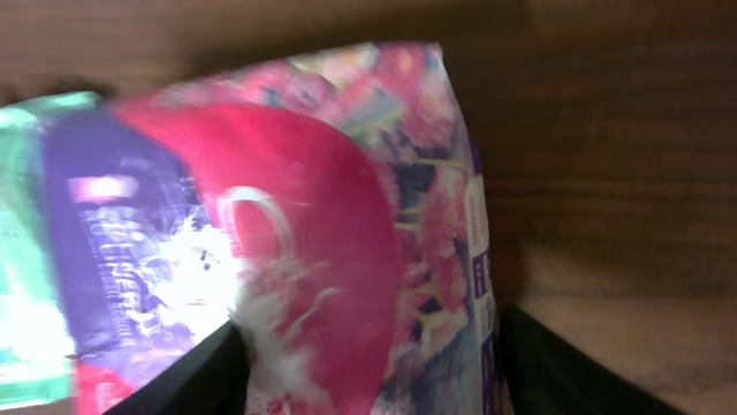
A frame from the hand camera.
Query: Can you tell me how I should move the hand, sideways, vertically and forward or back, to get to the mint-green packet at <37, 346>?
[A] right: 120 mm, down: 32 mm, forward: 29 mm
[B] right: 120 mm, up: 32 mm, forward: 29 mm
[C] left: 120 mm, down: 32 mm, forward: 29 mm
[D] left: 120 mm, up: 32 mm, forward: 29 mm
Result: C
